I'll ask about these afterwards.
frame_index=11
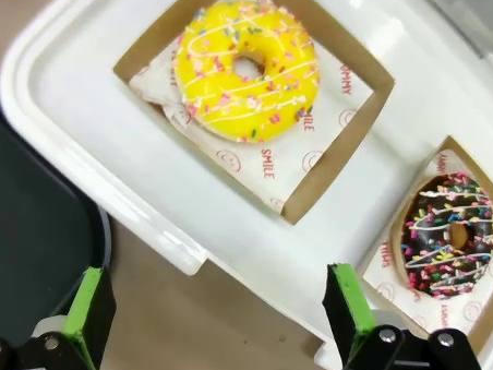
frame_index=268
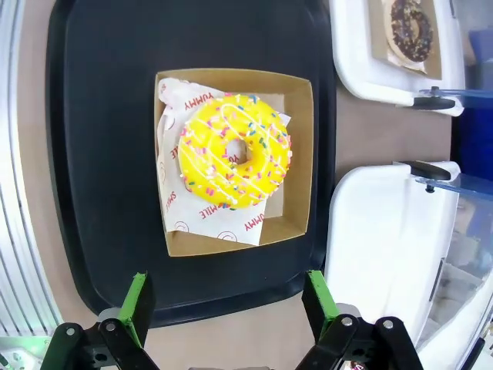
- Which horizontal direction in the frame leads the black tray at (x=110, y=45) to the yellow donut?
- Right
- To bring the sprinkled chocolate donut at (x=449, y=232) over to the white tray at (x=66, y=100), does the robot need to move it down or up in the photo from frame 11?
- Up
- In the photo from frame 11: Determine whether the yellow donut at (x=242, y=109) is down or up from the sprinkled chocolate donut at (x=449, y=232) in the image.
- Up
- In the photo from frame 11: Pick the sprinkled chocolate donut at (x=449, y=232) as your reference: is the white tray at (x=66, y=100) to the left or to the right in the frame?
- Left
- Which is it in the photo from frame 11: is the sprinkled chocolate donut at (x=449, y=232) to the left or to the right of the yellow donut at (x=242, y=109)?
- Right
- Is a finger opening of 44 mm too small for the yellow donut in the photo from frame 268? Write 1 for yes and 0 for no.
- 1
